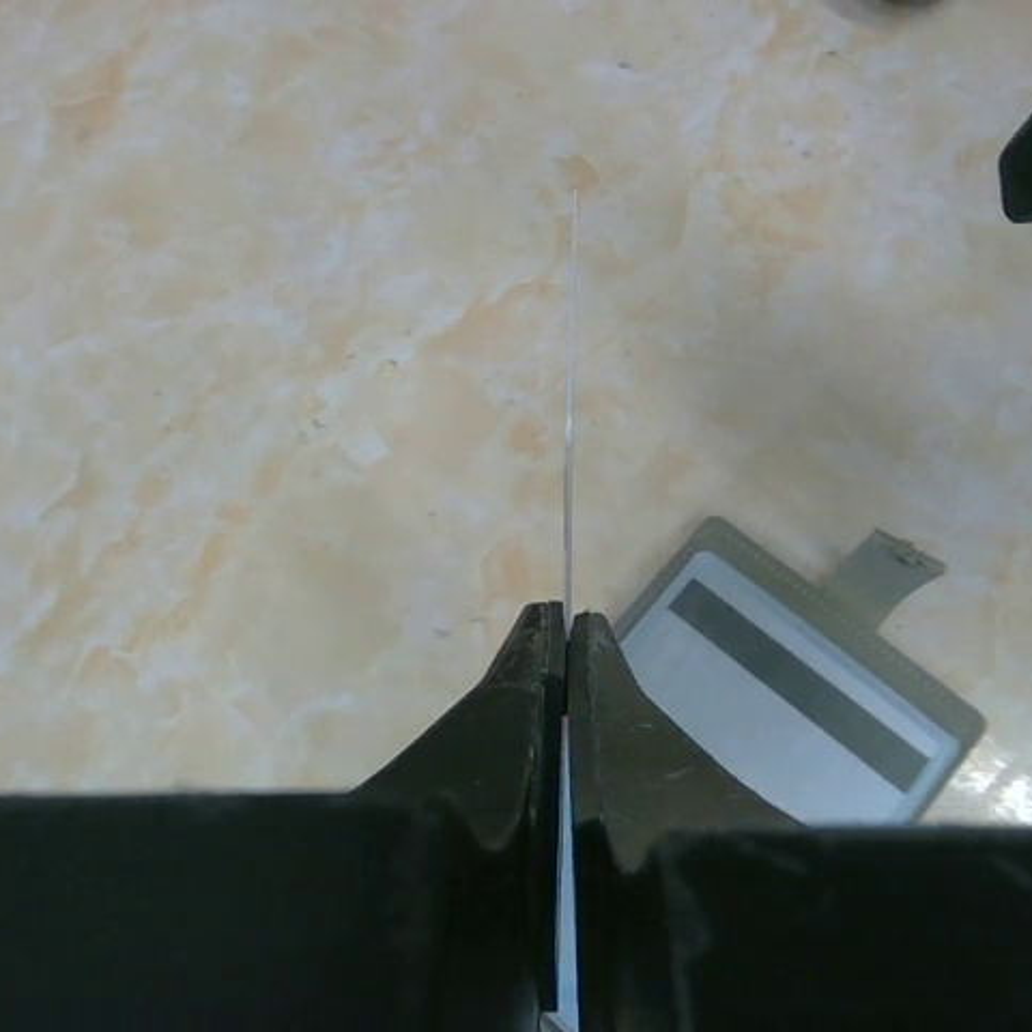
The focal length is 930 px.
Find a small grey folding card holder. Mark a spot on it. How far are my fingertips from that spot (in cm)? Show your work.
Where the fingertips would meet: pixel (563, 637), depth: about 14.9 cm
Small grey folding card holder: pixel (766, 667), depth: about 27.5 cm
Forward = object depth - fingertip depth = 27.5 - 14.9 = 12.6 cm
Right of the fingertips: about 6.0 cm
Down from the fingertips: about 2.5 cm
Distance = sqrt(forward^2 + right^2 + down^2) = sqrt(12.6^2 + 6.0^2 + 2.5^2) = 14.2 cm
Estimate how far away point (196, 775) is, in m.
0.284
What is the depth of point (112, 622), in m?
0.302
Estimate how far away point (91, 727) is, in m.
0.290
